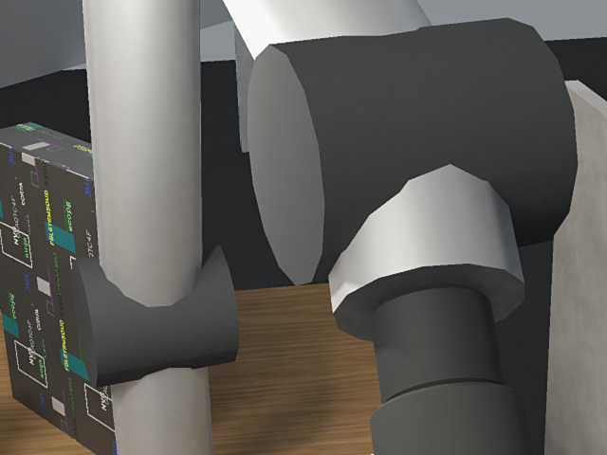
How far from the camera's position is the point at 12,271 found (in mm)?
1099

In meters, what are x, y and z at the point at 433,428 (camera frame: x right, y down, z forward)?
(0.044, 0.068, 0.412)

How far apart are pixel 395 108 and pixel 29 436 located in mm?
758

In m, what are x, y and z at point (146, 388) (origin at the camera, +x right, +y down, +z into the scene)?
(-0.114, 0.117, 0.882)

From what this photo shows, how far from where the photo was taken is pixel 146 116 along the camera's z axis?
30.36 inches

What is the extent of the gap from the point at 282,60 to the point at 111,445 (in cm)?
65.9

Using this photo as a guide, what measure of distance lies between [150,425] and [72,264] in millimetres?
131

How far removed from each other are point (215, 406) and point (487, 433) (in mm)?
758

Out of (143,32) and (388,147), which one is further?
(143,32)

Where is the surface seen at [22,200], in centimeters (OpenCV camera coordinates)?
(-24.2, -2.3, 104.7)

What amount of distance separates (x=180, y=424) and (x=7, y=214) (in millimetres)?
293

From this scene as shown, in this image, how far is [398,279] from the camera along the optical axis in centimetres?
43.6

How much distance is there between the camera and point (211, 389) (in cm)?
117.9

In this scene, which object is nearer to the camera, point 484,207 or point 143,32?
point 484,207

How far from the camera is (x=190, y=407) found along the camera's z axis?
0.90 meters

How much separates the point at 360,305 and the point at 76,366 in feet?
2.12

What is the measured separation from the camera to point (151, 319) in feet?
2.79

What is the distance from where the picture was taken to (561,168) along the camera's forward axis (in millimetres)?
464

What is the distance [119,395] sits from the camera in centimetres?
89.8

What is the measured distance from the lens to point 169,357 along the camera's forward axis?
2.844 feet

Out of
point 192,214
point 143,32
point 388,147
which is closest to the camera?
point 388,147

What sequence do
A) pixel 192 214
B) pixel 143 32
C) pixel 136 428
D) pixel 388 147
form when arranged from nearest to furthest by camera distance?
pixel 388 147
pixel 143 32
pixel 192 214
pixel 136 428
